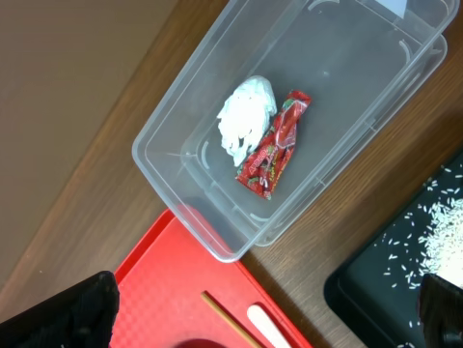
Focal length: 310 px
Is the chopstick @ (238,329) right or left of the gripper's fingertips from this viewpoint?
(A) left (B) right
(A)
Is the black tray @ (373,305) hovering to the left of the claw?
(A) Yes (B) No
(B)
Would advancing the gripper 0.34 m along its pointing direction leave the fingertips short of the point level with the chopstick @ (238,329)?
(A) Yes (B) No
(B)
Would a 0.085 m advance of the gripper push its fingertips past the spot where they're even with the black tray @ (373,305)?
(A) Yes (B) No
(B)
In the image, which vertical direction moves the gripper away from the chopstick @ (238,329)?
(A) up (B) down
(A)
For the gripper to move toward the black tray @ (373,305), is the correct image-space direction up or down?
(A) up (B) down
(B)
